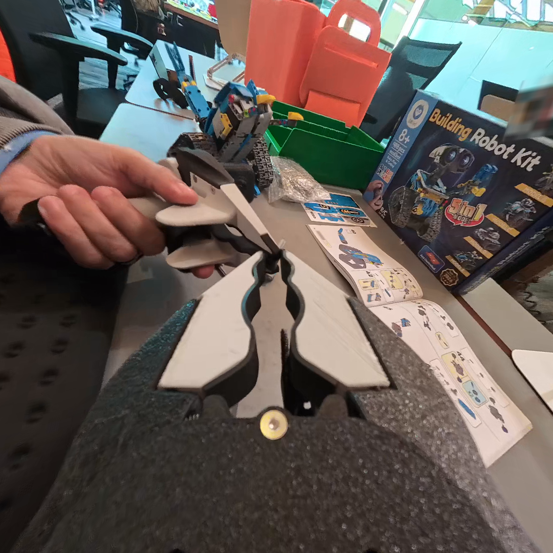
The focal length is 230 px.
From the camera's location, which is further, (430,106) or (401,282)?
(430,106)

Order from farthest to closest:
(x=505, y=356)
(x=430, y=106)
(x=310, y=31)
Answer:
(x=310, y=31), (x=430, y=106), (x=505, y=356)

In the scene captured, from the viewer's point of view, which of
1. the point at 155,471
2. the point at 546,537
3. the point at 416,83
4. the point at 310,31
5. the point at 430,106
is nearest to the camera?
the point at 155,471

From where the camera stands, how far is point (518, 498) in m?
0.208

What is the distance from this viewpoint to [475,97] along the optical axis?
3294 mm

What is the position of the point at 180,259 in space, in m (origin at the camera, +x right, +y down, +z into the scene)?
(-0.068, -0.012, 0.166)

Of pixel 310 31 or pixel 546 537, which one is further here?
pixel 310 31

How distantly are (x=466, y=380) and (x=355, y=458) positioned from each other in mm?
328

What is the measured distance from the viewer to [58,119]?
0.672ft

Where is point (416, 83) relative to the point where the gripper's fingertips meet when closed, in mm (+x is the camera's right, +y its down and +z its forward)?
(606, -822, 854)

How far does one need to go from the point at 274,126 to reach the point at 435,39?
543.7 cm

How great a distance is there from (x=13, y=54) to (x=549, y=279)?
4215mm

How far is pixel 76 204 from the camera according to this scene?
0.151 metres

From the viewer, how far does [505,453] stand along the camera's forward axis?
234mm

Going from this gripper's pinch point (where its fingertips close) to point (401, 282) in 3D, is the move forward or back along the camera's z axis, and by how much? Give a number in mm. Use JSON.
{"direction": "forward", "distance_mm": 207}

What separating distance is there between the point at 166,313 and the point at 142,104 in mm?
614

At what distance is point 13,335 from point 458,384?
42.0 cm

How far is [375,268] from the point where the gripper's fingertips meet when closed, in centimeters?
26.6

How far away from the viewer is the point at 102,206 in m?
0.158

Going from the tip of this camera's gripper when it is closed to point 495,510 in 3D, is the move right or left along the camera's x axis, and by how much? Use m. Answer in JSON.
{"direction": "right", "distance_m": 0.041}

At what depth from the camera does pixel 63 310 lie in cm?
18.3

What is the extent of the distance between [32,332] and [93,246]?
0.254 feet

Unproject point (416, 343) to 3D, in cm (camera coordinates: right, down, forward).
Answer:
(17.3, 8.3, 28.6)

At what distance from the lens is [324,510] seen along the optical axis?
0.040 m

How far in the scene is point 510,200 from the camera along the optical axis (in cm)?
32.2

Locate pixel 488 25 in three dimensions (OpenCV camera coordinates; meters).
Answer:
(3.016, -3.573, 3.299)
